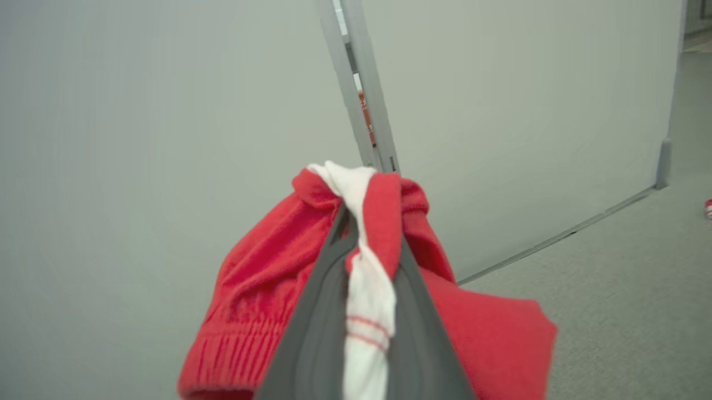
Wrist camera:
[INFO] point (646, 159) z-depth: 30in.
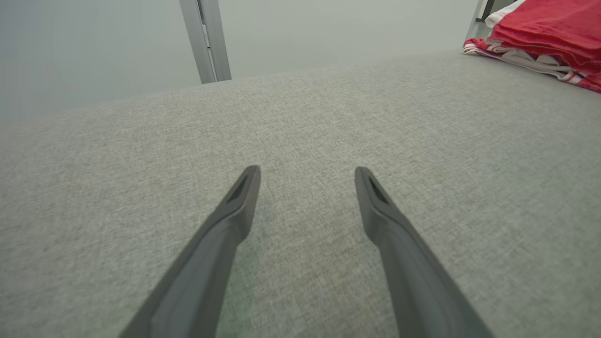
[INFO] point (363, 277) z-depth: 3in.
